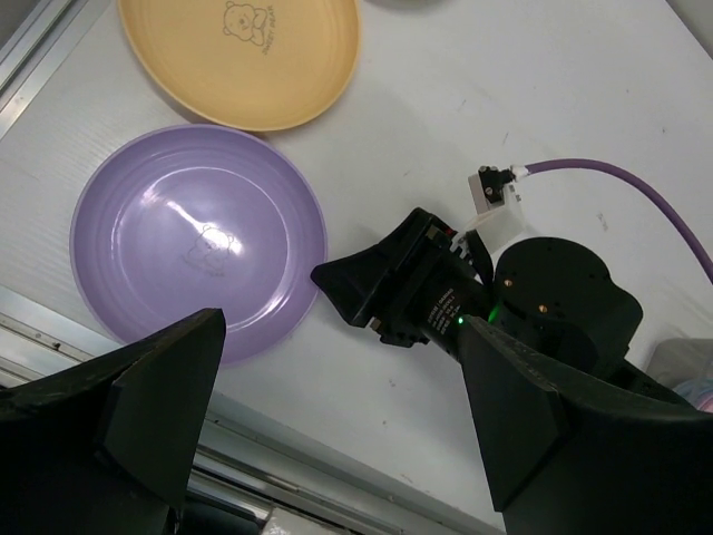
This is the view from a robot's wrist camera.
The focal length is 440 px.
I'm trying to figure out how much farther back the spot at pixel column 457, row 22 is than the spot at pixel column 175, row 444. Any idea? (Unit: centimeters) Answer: 34.7
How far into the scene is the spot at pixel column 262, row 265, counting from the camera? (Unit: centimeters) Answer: 39.0
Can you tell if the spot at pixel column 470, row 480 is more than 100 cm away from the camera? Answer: no
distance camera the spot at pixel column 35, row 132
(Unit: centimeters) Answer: 33.1
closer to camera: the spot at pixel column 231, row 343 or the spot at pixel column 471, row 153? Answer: spot at pixel column 231, row 343
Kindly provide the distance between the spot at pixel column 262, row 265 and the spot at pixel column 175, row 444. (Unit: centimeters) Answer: 28.4
